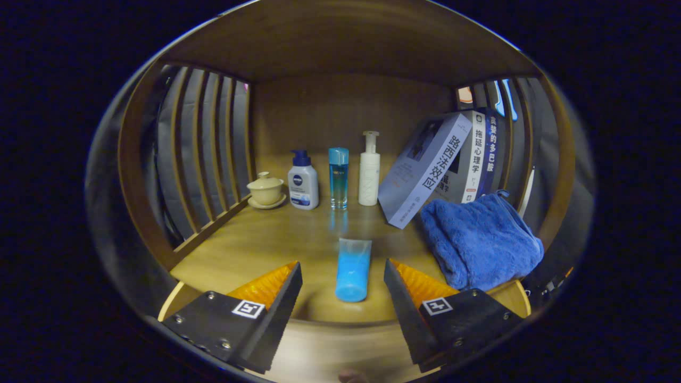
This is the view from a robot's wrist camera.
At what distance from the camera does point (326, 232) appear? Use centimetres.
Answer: 28.4 cm.
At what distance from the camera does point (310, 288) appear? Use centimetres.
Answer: 16.8 cm.
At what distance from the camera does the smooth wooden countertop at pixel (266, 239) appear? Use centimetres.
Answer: 25.5 cm.
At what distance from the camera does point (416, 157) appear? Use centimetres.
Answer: 30.3 cm.
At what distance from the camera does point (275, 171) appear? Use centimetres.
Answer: 42.0 cm.
